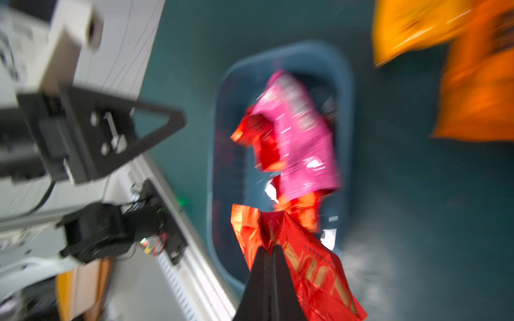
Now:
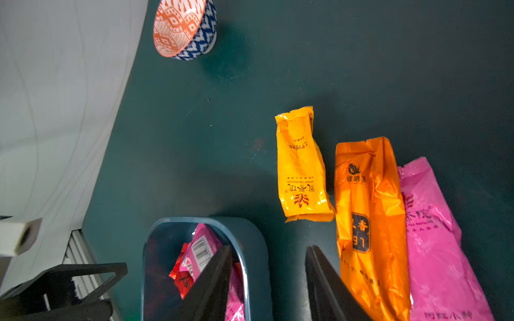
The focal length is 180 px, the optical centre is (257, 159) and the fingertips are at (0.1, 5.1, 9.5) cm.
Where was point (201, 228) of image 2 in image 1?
[278, 76]
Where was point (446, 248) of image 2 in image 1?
out of view
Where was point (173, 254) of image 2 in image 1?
[236, 117]
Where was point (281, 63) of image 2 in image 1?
out of view
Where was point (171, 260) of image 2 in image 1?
[234, 122]
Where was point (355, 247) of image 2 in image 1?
[503, 47]
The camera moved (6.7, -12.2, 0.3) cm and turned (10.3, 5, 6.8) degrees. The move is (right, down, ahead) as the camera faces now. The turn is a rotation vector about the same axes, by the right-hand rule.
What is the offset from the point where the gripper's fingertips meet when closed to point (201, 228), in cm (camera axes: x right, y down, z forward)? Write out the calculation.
In image 1: (278, 76)
Lens distortion: small, but non-square pixels can throw off triangulation
Estimated depth ≈ 21.3 cm
Right of the camera ≈ -6.6 cm
Down from the camera ≈ 7.7 cm
Offset = (right, down, depth) - fingertips = (-6.6, 7.7, 21.3) - (0.1, 5.1, 9.5) = (-6.7, 2.6, 11.8) cm
Between the fingers? no
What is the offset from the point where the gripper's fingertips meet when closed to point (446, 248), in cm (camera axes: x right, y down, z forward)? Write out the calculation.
In image 1: out of view, so can't triangulate
Estimated depth ≈ 12.8 cm
Right of the camera ≈ 13.5 cm
Down from the camera ≈ 6.0 cm
Offset = (right, down, depth) - fingertips = (13.5, 6.0, 12.8) - (0.1, 5.1, 9.5) = (13.4, 0.9, 3.3) cm
Between the fingers? no
